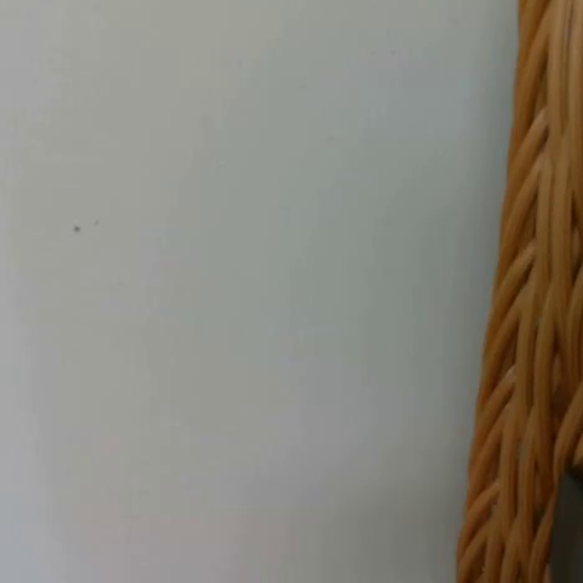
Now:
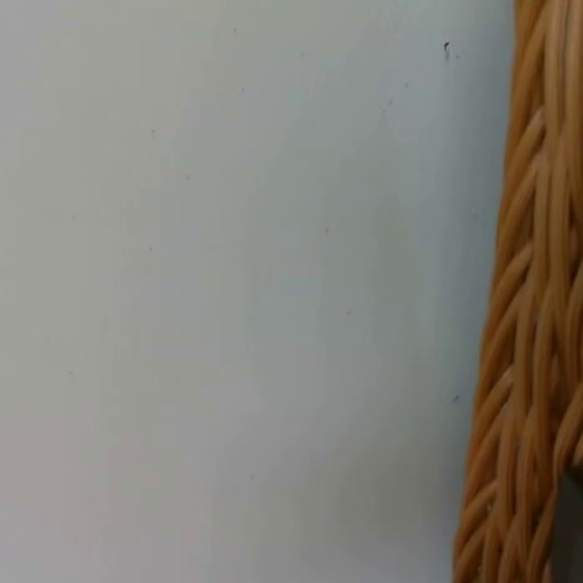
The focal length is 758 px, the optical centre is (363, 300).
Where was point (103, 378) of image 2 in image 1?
[228, 328]
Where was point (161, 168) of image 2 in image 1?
[302, 121]
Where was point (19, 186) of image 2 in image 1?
[169, 125]
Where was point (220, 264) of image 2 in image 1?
[347, 225]
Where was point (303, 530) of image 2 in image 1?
[401, 508]
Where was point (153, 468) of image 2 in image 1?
[266, 425]
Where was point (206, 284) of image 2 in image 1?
[333, 244]
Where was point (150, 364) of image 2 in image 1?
[273, 318]
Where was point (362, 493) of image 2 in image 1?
[463, 478]
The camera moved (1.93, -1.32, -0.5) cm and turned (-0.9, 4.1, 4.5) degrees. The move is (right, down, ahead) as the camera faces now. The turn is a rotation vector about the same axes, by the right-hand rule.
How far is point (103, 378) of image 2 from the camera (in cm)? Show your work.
In image 1: (228, 328)
Lens distortion: small
Corrected for the turn = (228, 328) rotated by (0.9, -4.1, -4.5) degrees = (174, 329)
Disparity in x = 174 - 103 = 71 px
Pixels from centre = 174 - 363 = -189 px
Depth = (focal length * move right - pixels from centre * move ahead) / disparity = (758 * 1.93 - (-189) * (-0.5)) / 71 = (1462.94 - 94.5) / 71 = 1368.44 / 71 = 19.3 cm
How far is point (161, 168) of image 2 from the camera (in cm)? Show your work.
In image 1: (302, 121)
Lens distortion: small
Corrected for the turn = (302, 121) rotated by (0.9, -4.1, -4.5) degrees = (232, 114)
Disparity in x = 232 - 161 = 71 px
Pixels from centre = 232 - 363 = -131 px
Depth = (focal length * move right - pixels from centre * move ahead) / disparity = (758 * 1.93 - (-131) * (-0.5)) / 71 = (1462.94 - 65.5) / 71 = 1397.44 / 71 = 19.7 cm
